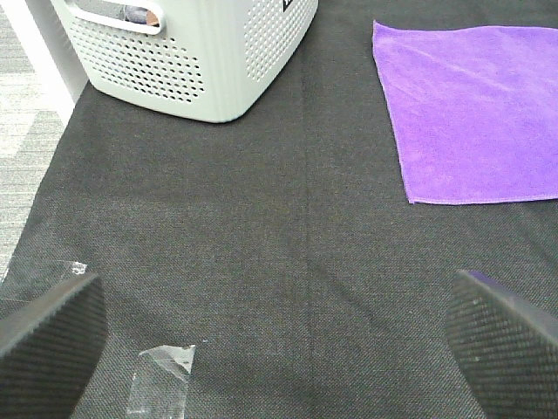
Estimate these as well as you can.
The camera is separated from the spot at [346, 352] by 36 cm.
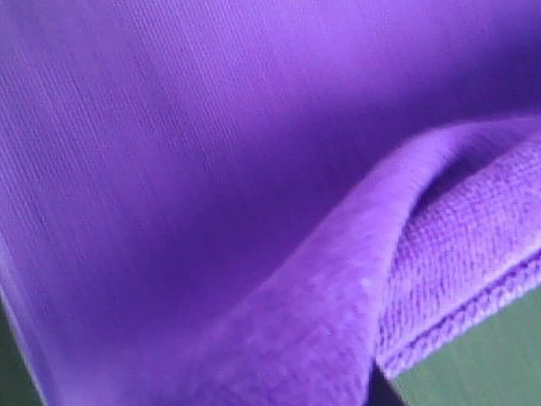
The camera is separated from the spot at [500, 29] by 22 cm.
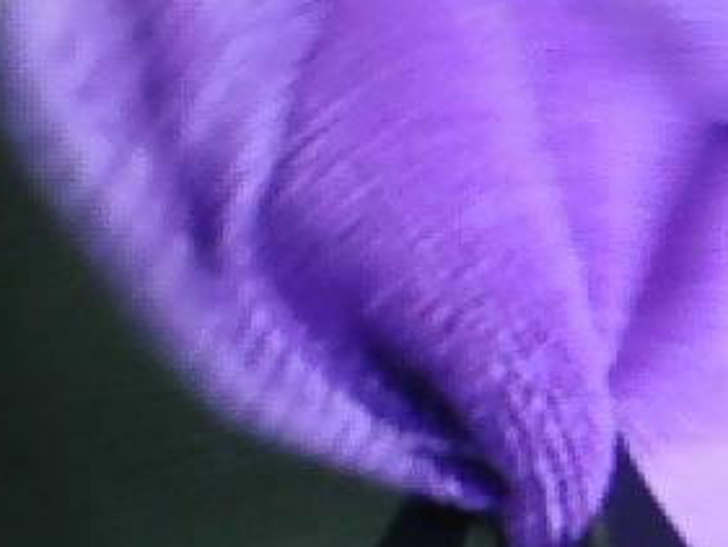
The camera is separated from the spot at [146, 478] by 19 cm.
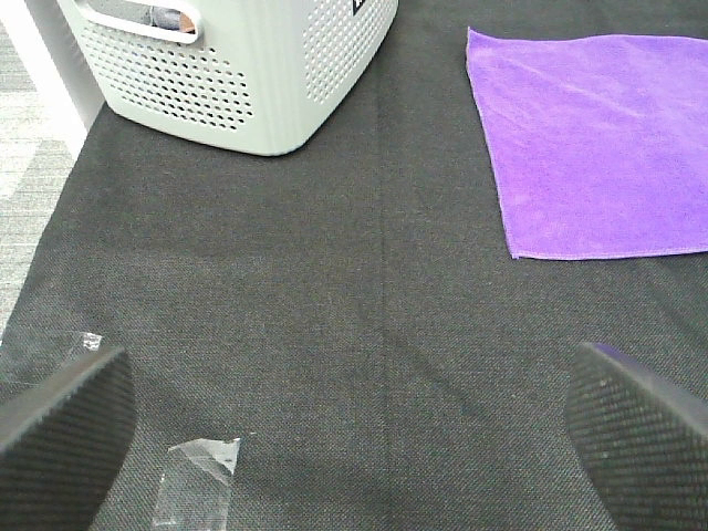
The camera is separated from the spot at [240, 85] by 47 cm.
